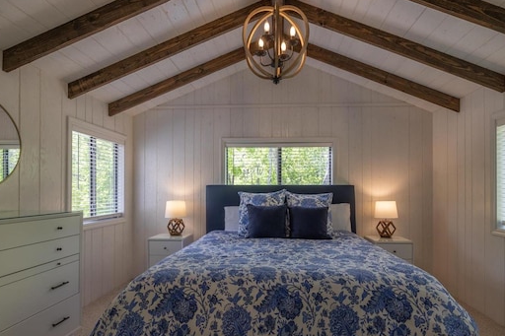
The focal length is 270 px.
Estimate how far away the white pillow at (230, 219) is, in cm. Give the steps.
Edge pixels: (231, 206), (231, 231)
Real size ≈ 31.8 cm
Size in the image = 231 − 206 = 25 px
Distance from the camera = focal length × real size ÷ size in the image = 270 × 31.8 ÷ 25 = 343.4 cm
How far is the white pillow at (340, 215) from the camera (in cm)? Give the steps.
Edge pixels: (340, 203), (340, 230)
Real size ≈ 34.3 cm
Size in the image = 230 − 203 = 27 px
Distance from the camera = focal length × real size ÷ size in the image = 270 × 34.3 ÷ 27 = 343.0 cm
